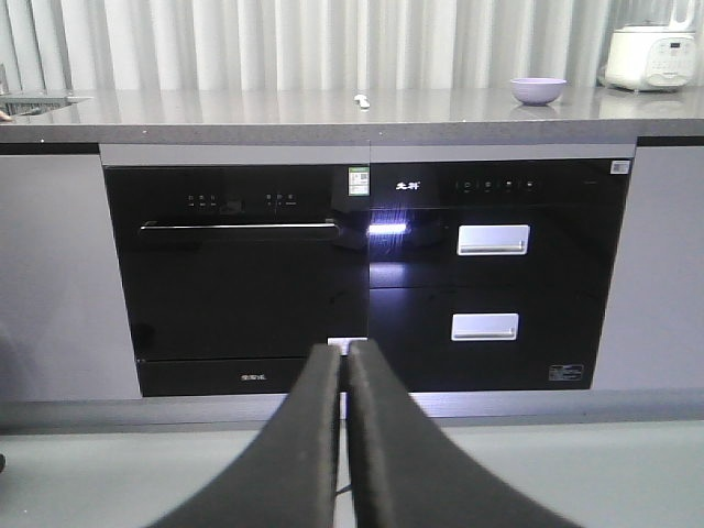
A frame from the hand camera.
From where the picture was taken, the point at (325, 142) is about 119cm away.
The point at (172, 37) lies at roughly 174cm from the camera.
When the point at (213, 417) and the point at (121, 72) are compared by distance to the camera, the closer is the point at (213, 417).
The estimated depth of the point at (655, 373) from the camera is 145cm.
